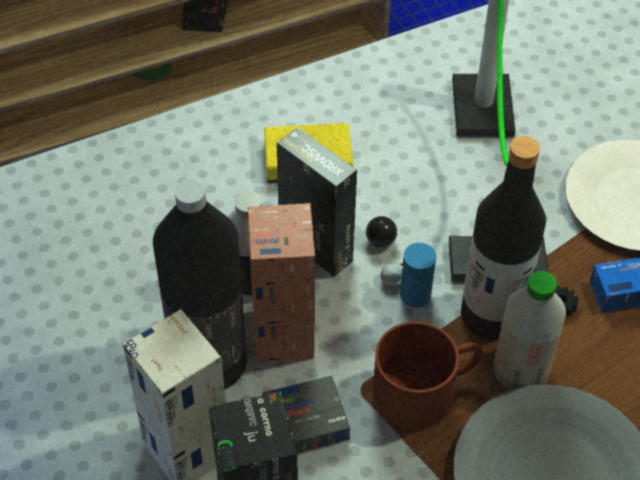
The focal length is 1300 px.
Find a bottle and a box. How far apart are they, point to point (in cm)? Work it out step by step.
Bottle: at (203, 274), depth ≈ 131.1 cm
Box: at (176, 394), depth ≈ 127.2 cm
Gap in the image plane ≈ 11.8 cm
Depth gap = 131.1 - 127.2 = 3.9 cm
Distance = √(gap in the image plane² + depth gap²) = √(11.8² + 3.9²) = 12.4 cm
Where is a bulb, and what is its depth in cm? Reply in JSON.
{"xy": [391, 273], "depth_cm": 157.0}
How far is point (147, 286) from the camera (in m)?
1.585
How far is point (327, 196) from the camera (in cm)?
148.5
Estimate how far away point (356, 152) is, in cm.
171.8
